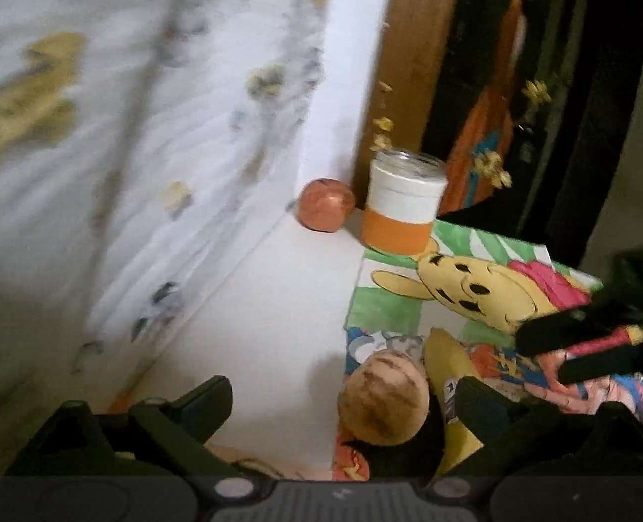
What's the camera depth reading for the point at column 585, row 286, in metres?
0.435
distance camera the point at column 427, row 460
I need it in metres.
0.184
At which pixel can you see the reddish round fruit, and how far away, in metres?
column 326, row 203, 0.415 m
